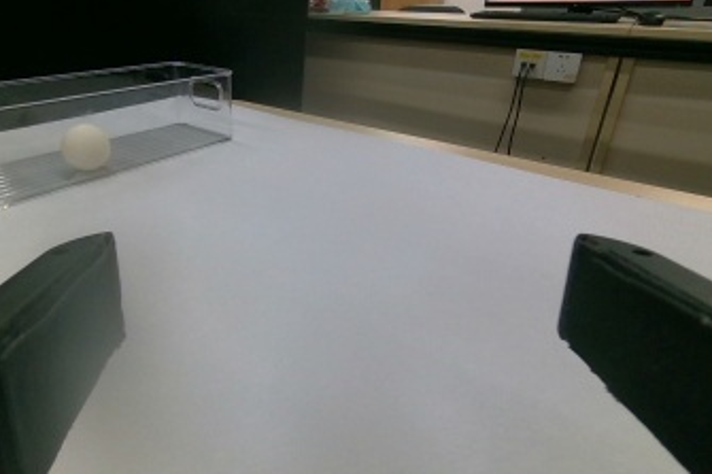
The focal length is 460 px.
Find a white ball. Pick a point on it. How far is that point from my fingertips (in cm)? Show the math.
Where the fingertips would meet: at (333, 245), depth ≈ 11.2 cm
White ball: at (86, 149), depth ≈ 37.9 cm
Ahead = object depth − fingertip depth = 37.9 − 11.2 = 26.7 cm
Right of the fingertips ≈ -18.2 cm
Down from the fingertips ≈ -6.3 cm
Distance = √(ahead² + right² + down²) = √(26.7² + (-18.2)² + (-6.3)²) = 32.9 cm
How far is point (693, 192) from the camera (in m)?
1.25
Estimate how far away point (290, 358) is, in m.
0.21
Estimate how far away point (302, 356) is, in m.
0.21
